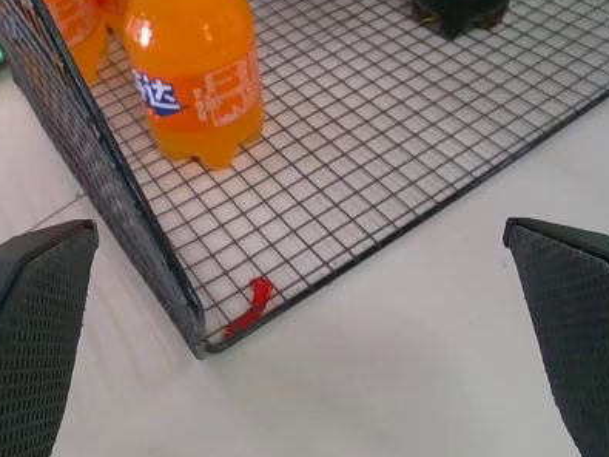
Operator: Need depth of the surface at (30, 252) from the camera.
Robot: 7.9 cm
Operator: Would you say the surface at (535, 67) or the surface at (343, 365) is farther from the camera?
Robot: The surface at (535, 67)
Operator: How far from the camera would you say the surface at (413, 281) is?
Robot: 26.1 cm
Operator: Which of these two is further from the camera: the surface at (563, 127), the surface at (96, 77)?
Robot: The surface at (96, 77)
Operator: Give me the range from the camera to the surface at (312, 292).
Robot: 26.0 cm
